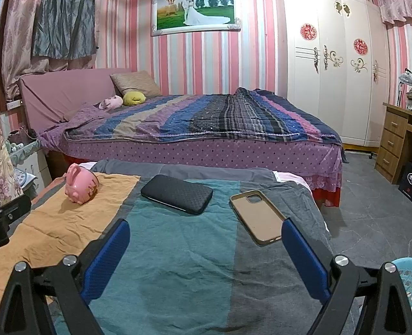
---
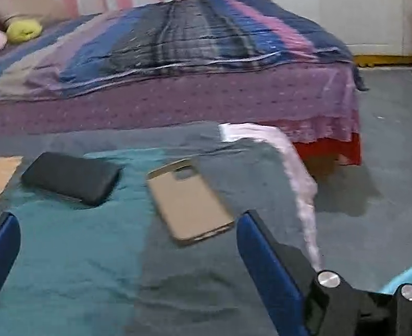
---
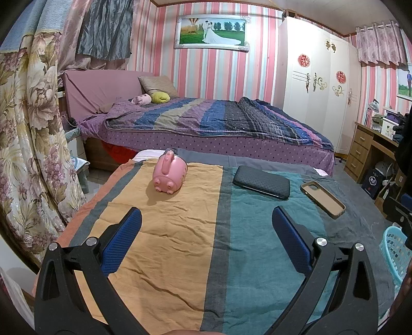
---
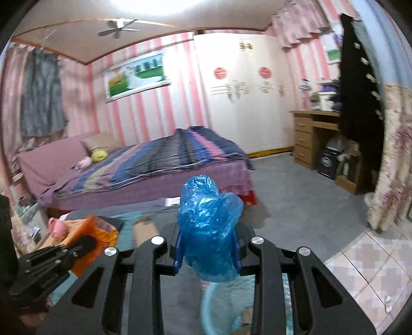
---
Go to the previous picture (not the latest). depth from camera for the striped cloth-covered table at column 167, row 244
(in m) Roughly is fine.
Approx. 0.2 m.

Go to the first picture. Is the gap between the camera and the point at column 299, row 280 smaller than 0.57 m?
Yes.

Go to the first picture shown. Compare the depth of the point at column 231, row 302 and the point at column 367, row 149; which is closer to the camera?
The point at column 231, row 302.

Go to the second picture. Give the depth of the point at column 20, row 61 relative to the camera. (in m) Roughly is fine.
Approx. 1.2 m.

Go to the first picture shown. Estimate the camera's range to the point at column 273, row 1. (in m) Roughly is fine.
Approx. 2.0 m.

